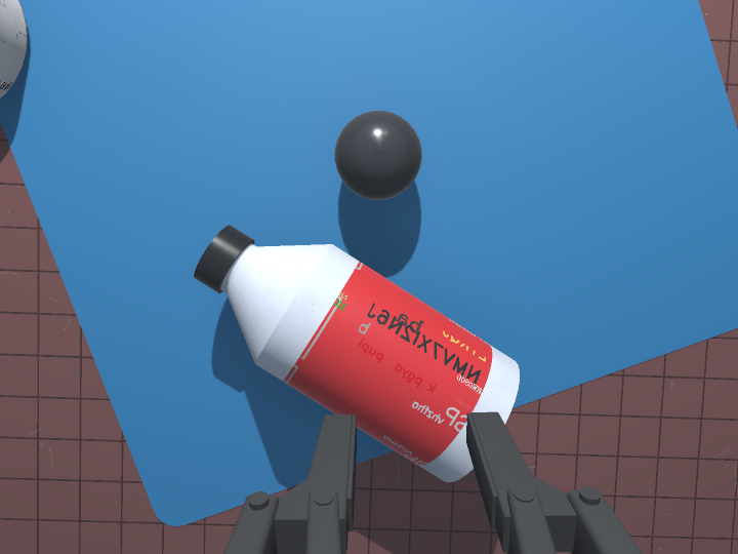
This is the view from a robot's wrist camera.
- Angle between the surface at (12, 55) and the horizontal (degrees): 90 deg
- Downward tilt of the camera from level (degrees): 86 deg
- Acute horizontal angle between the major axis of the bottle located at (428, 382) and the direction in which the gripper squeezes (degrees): 34 deg
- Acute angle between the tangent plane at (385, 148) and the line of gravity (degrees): 82 deg
